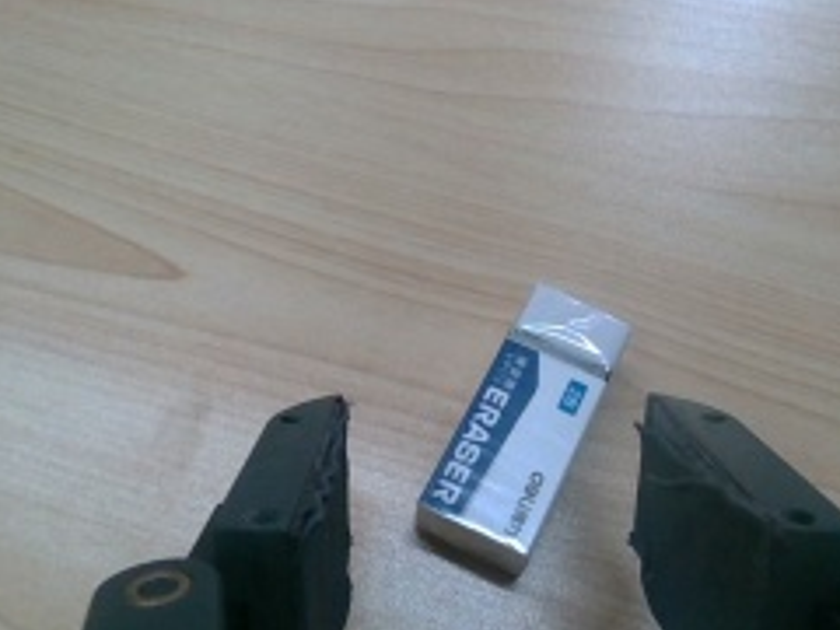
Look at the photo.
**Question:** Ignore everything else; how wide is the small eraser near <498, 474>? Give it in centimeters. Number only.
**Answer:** 1.6

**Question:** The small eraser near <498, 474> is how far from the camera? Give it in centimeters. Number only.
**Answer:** 10.9

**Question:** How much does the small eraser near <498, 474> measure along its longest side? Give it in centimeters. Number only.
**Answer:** 4.3

